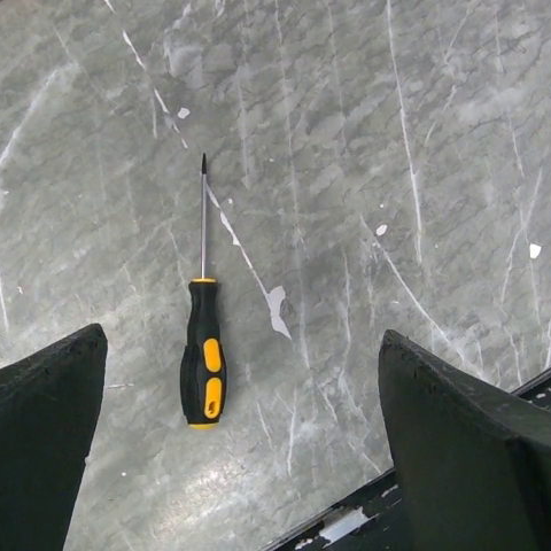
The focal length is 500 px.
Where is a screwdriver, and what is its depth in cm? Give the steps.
Position in the image: (204, 364)
Opposite edges: (203, 157), (203, 428)
Size in pixels = 428 - 157 = 271 px
Real size ~ 15.7 cm
Distance from the camera = focal length * real size / size in pixels = 500 * 15.7 / 271 = 29.0 cm
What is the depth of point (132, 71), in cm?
30.1
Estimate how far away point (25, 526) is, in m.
0.098
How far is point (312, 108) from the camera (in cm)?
31.3
